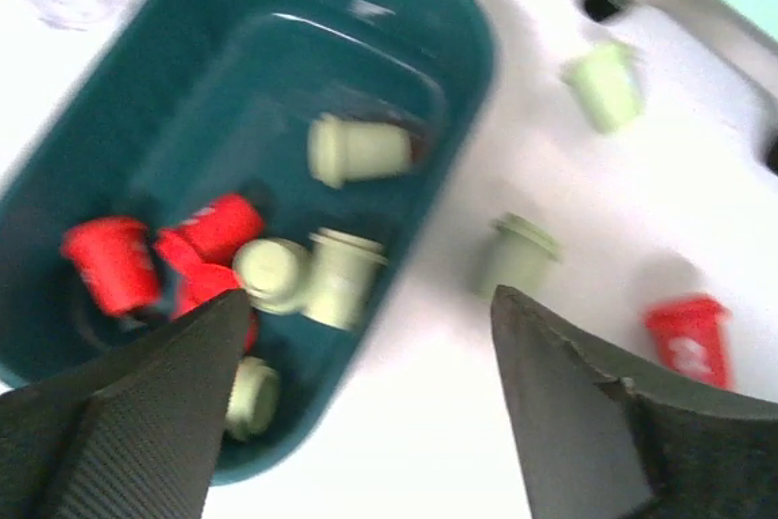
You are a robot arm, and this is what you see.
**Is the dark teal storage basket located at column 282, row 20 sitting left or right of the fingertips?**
Going by the photo, left.

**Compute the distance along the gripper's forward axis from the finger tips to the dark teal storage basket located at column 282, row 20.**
211 mm more.

